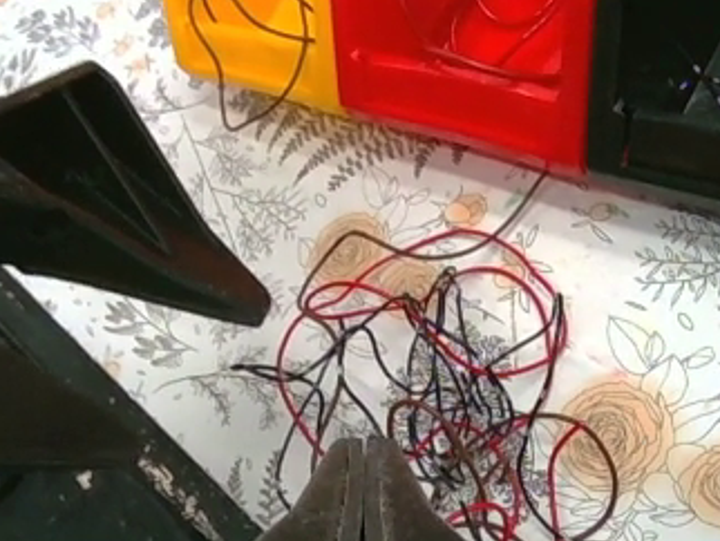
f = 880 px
In this picture, how far from the camera is pixel [117, 325]? Roughly is fine. 45 centimetres
Depth ordering question: pixel [27, 65] in front of pixel [213, 74] relative to the camera? no
What's the distance from my viewpoint to pixel [696, 188]? Roughly is fine. 29 centimetres
Which is farther out, pixel [135, 238] or pixel [692, 387]? pixel [692, 387]
